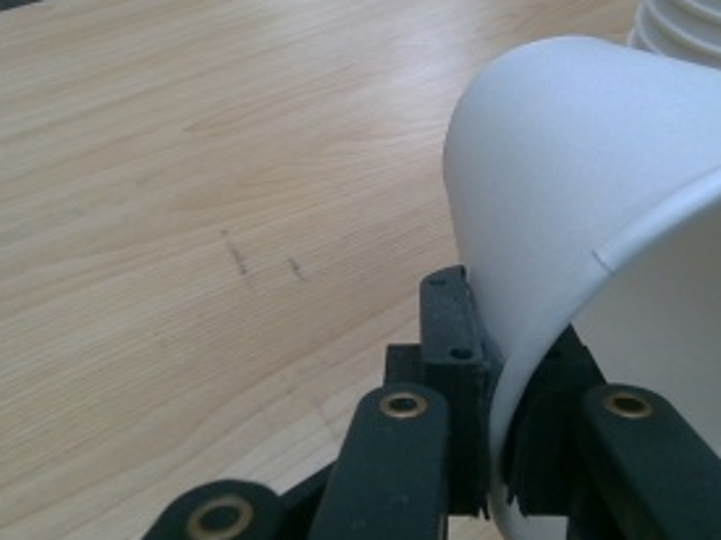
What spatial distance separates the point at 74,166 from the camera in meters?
0.31

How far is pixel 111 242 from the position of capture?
0.28 m

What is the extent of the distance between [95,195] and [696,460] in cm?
29.7

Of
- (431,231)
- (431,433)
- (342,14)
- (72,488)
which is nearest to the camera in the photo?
(431,433)

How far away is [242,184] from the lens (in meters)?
0.30

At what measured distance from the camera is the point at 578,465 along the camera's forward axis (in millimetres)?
74

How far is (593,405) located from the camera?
0.07 m

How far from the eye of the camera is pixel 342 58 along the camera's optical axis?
35.8cm

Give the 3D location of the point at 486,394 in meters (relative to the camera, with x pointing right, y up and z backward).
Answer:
(0.018, -0.018, -0.080)

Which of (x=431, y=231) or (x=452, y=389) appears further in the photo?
(x=431, y=231)

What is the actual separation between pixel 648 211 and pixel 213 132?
0.29 m

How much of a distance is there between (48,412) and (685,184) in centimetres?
23.5

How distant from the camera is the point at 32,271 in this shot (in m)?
0.27

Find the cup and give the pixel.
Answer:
[714, 271]

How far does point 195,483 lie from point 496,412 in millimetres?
160

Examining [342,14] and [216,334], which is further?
[342,14]

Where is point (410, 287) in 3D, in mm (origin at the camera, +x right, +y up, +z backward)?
(23, -8, -251)

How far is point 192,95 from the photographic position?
1.124 feet
